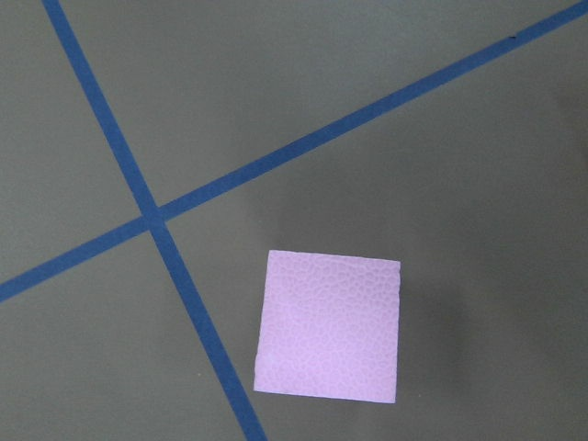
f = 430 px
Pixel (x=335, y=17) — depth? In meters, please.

0.290 meters, roughly.

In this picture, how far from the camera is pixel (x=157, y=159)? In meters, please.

Maybe 0.266 meters.

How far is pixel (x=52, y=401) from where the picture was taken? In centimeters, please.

Approximately 23.6 centimeters.

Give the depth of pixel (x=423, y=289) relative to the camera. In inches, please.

The camera is 10.0 inches from pixel (x=423, y=289).

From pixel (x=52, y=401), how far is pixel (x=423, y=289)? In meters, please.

Around 0.220 meters, point to point.

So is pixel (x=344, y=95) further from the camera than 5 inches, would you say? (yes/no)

Yes.

